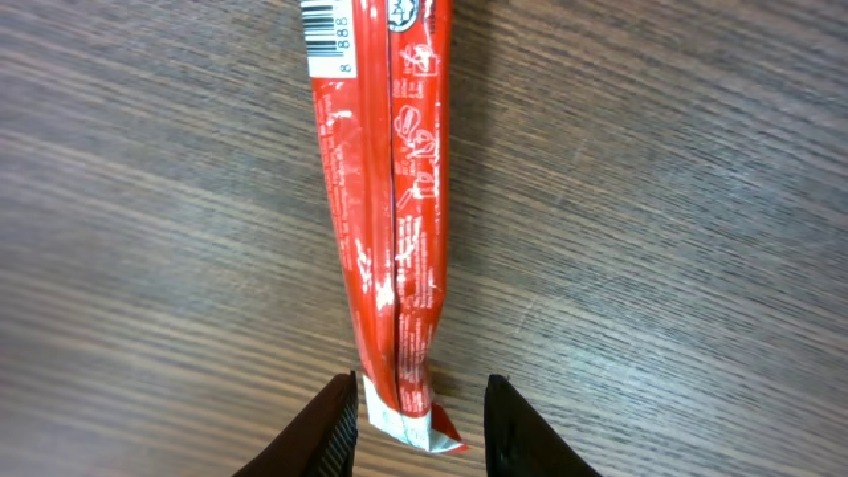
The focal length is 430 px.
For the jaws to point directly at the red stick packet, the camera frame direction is up.
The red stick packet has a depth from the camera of 74 millimetres.
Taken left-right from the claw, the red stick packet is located 7 millimetres to the left.
